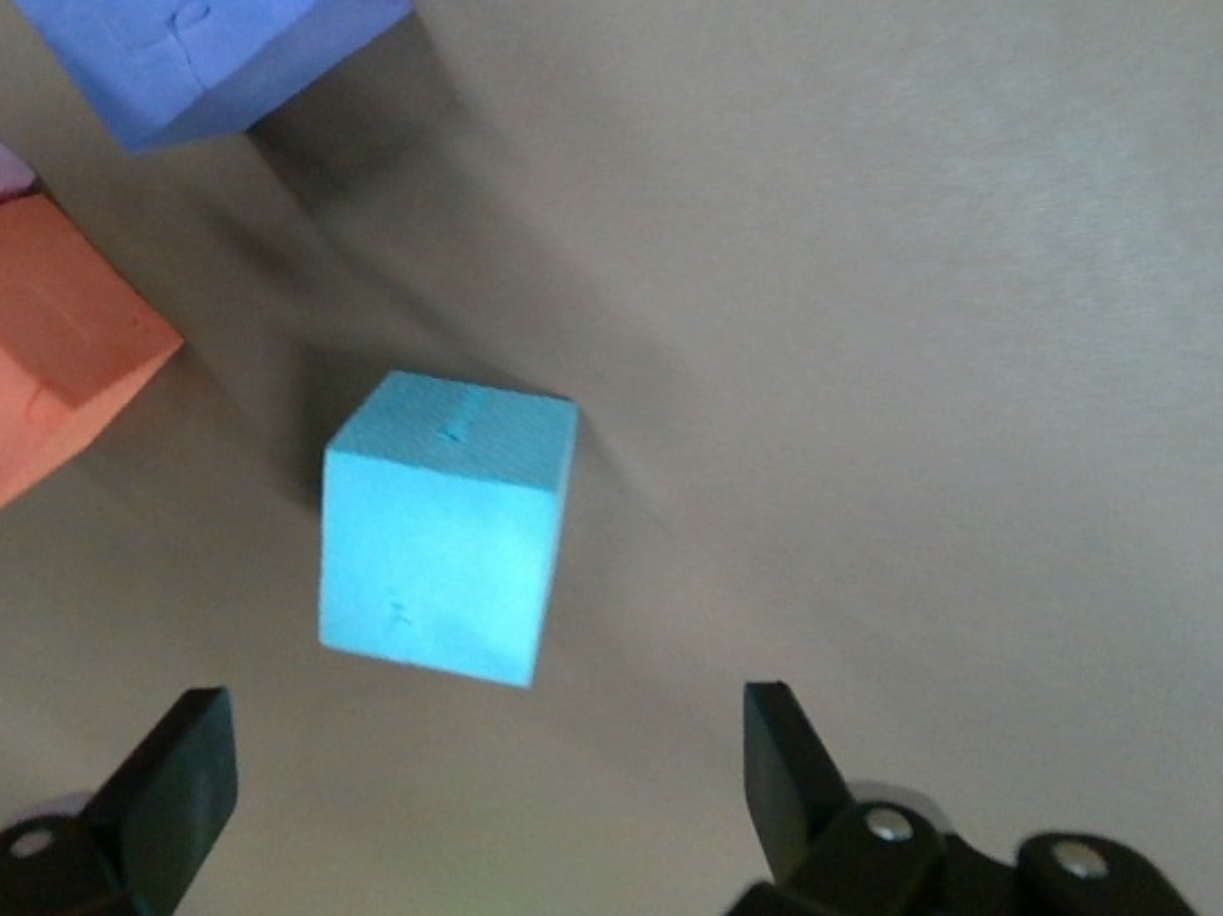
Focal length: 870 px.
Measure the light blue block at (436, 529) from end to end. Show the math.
Real size ≈ 7.9 cm
Edge pixels: (413, 665), (461, 384)
Size in the image = √((461 - 413)² + (665 - 384)²) = 285 px
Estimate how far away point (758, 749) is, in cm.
13.7
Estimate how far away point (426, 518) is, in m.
0.214
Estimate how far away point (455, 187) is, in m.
0.245
